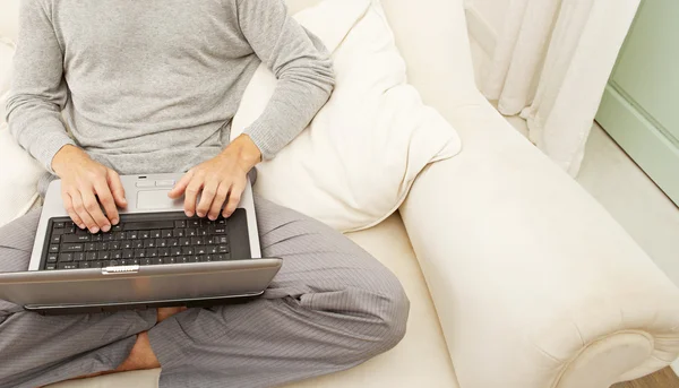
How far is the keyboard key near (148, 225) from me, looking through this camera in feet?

roughly 5.0 feet

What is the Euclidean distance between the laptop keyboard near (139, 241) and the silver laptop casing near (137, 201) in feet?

roughly 0.3 feet

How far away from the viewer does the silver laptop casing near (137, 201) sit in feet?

roughly 5.1 feet

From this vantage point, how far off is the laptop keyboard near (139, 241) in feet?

roughly 4.9 feet

